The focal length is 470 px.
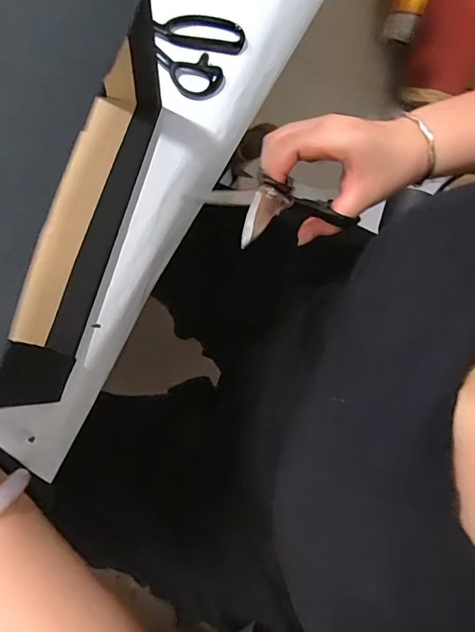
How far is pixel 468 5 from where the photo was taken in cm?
121.7

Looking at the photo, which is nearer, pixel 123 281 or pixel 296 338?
pixel 123 281

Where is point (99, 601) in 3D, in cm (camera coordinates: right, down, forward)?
(-8.6, 16.9, 30.9)

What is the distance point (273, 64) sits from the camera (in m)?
0.487

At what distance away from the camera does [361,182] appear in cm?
37.4

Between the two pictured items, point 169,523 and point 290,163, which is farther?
point 169,523

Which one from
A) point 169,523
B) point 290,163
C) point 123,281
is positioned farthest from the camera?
point 169,523

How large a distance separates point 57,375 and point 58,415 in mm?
36

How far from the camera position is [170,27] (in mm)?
452

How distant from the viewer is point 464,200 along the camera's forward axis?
32.7 centimetres

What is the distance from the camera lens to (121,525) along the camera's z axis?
0.505 metres

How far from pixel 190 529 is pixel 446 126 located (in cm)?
45.1

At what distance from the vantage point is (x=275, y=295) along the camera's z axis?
54.8 centimetres

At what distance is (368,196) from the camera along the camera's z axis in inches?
15.00

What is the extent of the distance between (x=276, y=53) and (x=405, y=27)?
3.154 feet

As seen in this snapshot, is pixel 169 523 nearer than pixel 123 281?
No

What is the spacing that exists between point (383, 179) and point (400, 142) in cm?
3.7

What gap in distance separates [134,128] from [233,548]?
0.432 meters

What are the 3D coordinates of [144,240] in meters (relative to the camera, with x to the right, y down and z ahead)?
(-0.091, -0.076, 0.442)

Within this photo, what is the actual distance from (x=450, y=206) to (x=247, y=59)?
0.908 ft

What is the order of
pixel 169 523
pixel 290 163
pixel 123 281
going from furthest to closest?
pixel 169 523 → pixel 123 281 → pixel 290 163

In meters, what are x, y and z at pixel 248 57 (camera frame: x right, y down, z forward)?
(0.011, -0.281, 0.472)

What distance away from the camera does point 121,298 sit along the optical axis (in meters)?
0.428
